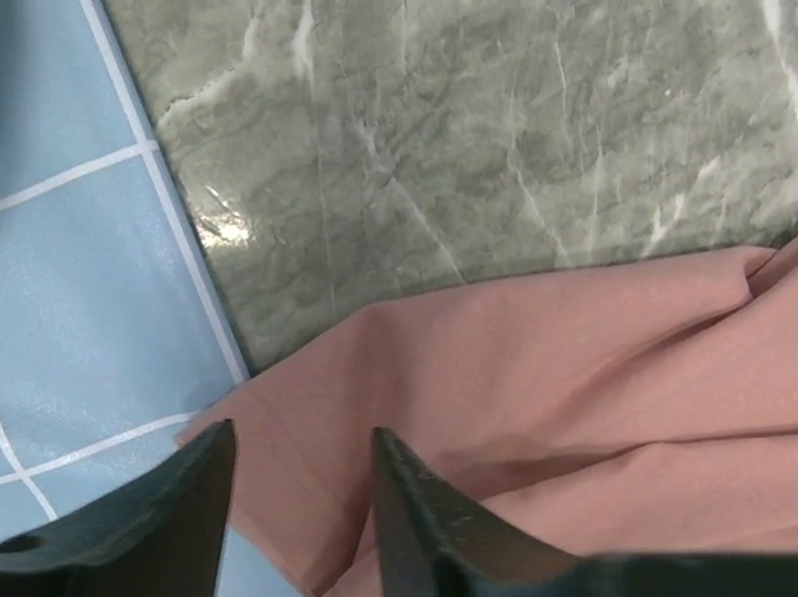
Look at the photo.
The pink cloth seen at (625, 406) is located 4.9in from the end effector's fingertips.
